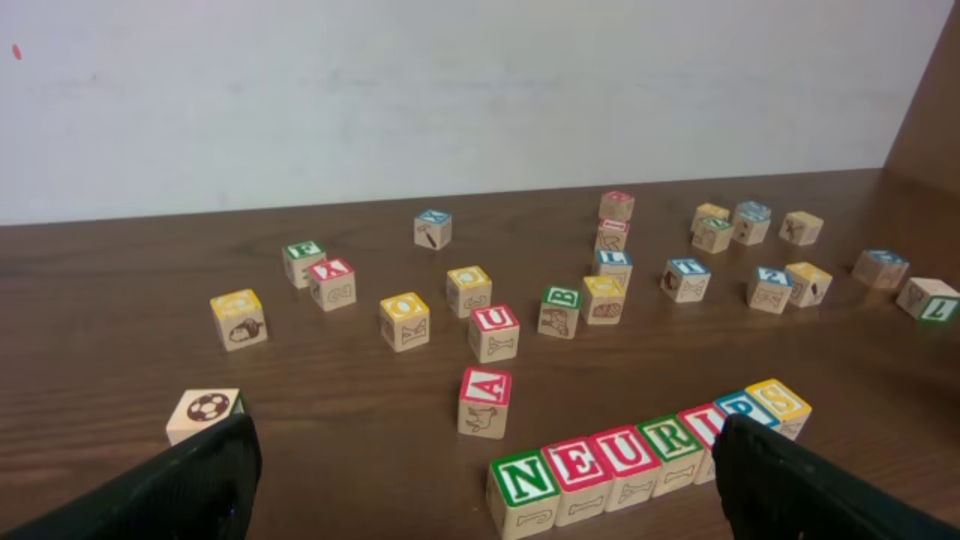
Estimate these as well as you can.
- How far does the green-faced cube seen at [305, 254] lie from the point of view of this shot? Reply in plain English.
- Looks like 428 mm.
- How far ahead of the fingertips is the yellow-faced cube seen at [405, 312], measured along the gripper's pointing direction? Reply in plain English.
- Looks like 244 mm.
- Give me the side offset to the green-faced cube seen at [305, 254], measured from the fingertips. Reply in plain English.
- It's 157 mm to the left.
- Which direction and how far sideways to align the fingertips with the yellow-faced cube seen at [405, 312]? Reply in plain English.
- That's 58 mm to the left.
